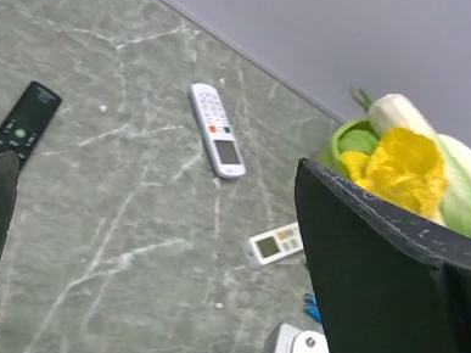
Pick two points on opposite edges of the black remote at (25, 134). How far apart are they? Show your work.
True span ≈ 3.8 cm
Edges: (5, 120), (37, 142)
Span in pixels = sqrt((37 - 5)^2 + (142 - 120)^2) = 39 px
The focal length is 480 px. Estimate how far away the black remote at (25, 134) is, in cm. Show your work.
Distance from the camera = focal length * true span / span in pixels = 480 * 3.8 / 39 = 46.8 cm
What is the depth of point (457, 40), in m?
0.792
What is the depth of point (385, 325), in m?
0.086
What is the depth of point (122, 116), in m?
0.582
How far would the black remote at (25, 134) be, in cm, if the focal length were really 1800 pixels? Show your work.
Distance from the camera = focal length * true span / span in pixels = 1800 * 3.8 / 39 = 175.4 cm
